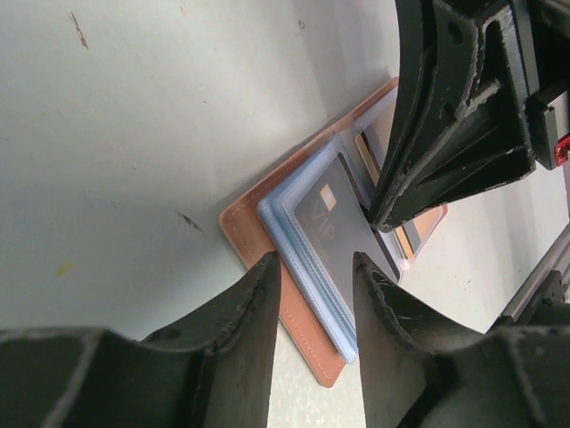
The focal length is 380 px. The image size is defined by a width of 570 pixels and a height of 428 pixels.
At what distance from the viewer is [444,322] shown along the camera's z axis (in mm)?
78

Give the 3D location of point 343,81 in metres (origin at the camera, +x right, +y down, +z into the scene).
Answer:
(0.033, -0.074, 0.211)

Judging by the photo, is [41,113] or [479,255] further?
[479,255]

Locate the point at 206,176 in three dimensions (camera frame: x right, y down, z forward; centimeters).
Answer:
(-3.0, -1.4, 15.2)

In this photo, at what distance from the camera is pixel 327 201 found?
176 millimetres

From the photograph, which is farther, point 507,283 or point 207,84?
point 507,283

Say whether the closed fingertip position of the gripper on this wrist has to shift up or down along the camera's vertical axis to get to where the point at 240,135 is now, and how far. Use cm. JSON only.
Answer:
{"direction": "up", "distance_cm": 5.1}

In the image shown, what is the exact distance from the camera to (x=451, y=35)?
0.397 ft

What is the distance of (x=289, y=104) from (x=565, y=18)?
0.113 m

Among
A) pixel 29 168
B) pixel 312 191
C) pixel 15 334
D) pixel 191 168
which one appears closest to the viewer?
pixel 15 334

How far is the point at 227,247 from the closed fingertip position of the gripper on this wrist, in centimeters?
3.6

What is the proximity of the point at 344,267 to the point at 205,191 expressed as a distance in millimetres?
74

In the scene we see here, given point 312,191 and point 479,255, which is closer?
point 312,191

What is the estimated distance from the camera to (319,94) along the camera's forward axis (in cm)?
19.7

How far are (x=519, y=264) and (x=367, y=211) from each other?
0.288 m

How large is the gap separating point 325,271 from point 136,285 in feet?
0.253

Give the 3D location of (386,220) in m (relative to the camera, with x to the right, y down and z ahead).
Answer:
(0.053, 0.003, 0.195)

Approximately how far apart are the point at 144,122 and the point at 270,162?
0.183 feet

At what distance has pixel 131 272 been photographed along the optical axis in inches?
5.21

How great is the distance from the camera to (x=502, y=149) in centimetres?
16.1

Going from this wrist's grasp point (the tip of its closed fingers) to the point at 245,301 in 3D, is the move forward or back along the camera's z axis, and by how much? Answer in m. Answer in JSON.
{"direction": "back", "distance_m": 0.053}

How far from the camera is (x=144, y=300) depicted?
0.440 ft

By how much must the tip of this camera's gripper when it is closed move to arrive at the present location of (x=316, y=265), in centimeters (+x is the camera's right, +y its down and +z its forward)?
(0.2, 0.4, 1.8)

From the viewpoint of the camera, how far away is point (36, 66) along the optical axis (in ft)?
0.388

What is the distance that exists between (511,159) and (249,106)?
0.408ft

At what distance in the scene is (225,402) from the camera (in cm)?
6.1

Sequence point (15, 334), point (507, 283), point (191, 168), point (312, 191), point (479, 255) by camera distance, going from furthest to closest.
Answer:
point (507, 283)
point (479, 255)
point (312, 191)
point (191, 168)
point (15, 334)
